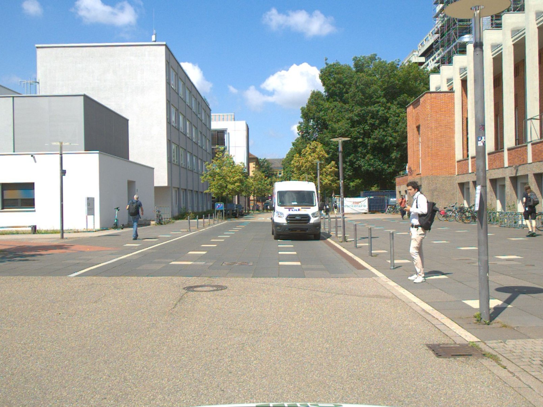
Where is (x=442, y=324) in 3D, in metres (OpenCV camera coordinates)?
(2.13, 1.43, 6.85)

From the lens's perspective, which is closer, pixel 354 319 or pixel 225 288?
pixel 354 319

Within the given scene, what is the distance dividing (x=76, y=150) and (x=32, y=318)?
2909 cm

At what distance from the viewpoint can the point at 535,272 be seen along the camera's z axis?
1072cm

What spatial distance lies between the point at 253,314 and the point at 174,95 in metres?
51.2

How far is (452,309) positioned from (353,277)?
12.0 feet

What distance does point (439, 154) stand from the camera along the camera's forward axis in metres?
40.4

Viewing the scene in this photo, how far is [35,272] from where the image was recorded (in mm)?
12074

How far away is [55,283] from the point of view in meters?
10.3

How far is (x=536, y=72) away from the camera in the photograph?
32961 millimetres

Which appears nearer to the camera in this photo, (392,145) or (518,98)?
(518,98)

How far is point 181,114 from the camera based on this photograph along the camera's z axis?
199 feet

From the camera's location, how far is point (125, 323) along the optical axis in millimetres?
6874

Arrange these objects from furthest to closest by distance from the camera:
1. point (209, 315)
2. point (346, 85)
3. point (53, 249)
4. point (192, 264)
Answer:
point (346, 85) → point (53, 249) → point (192, 264) → point (209, 315)

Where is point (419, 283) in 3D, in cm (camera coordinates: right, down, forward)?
(273, 140, 1010)

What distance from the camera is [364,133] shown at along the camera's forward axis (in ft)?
232

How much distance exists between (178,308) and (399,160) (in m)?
63.5

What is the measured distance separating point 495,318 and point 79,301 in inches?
235

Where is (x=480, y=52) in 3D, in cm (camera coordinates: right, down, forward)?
(261, -181, 686)

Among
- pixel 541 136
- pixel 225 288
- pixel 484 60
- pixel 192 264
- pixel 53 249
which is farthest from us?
pixel 541 136

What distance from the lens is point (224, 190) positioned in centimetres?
5099

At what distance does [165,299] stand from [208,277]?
8.08 feet

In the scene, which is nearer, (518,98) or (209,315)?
(209,315)
